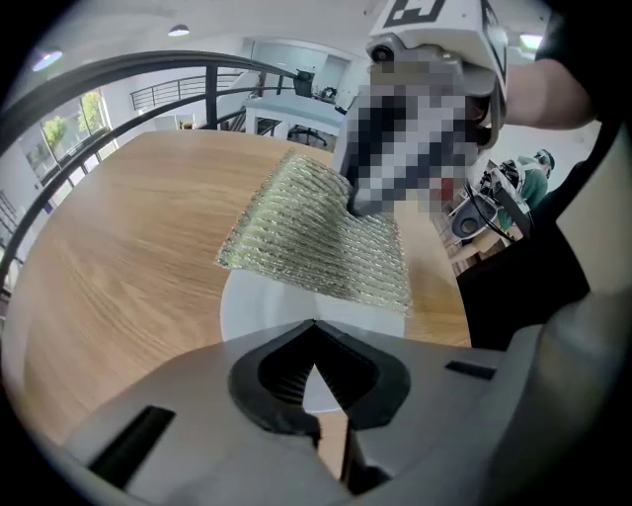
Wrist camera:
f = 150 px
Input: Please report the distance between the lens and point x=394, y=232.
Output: About 12.1cm
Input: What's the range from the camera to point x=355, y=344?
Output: About 7.1cm
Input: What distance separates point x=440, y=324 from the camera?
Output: About 14.2cm
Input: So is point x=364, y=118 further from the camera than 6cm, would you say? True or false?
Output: True
